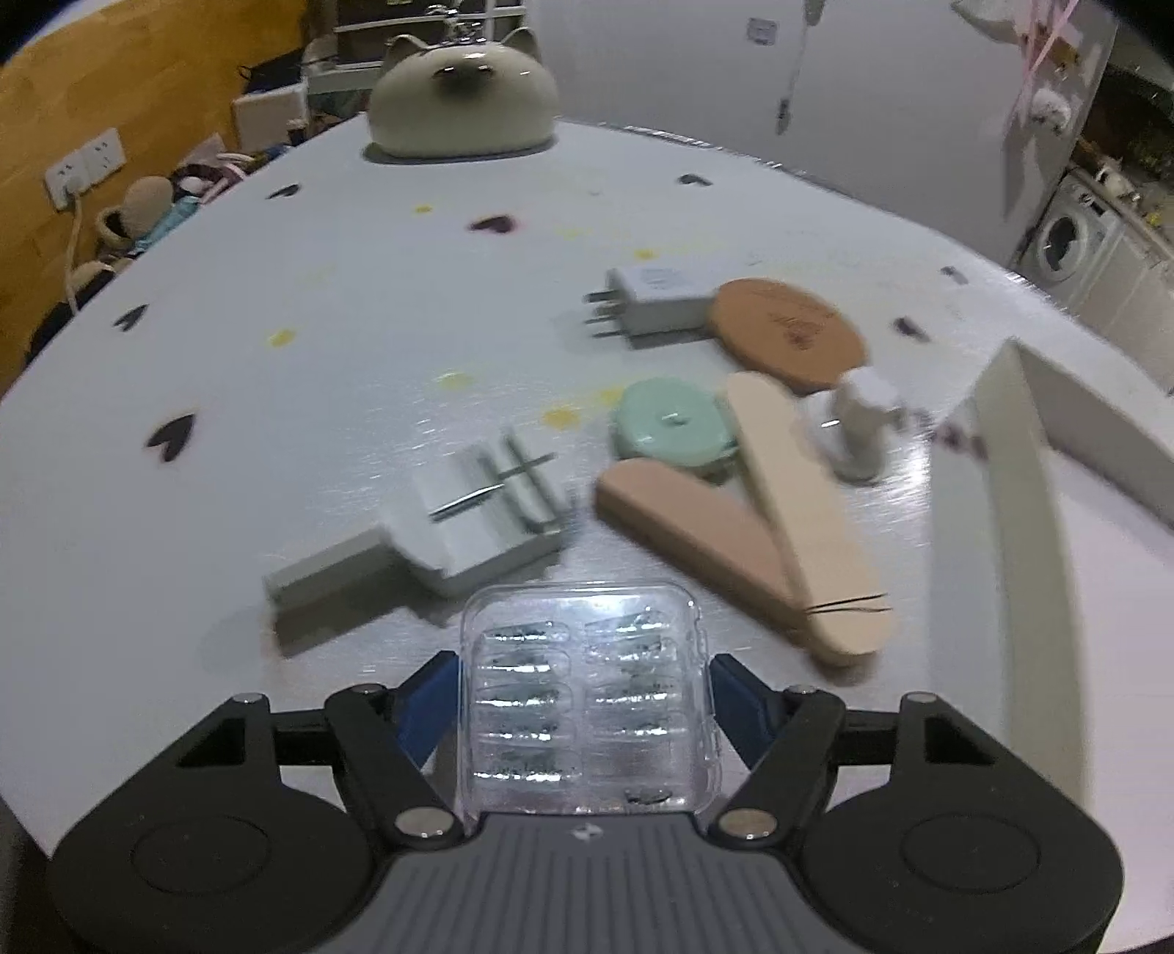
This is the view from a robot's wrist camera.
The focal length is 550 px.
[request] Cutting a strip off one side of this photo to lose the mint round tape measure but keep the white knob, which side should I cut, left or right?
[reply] left
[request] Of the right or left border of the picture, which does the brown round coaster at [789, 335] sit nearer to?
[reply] right
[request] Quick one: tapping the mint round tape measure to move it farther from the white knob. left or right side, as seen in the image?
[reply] right
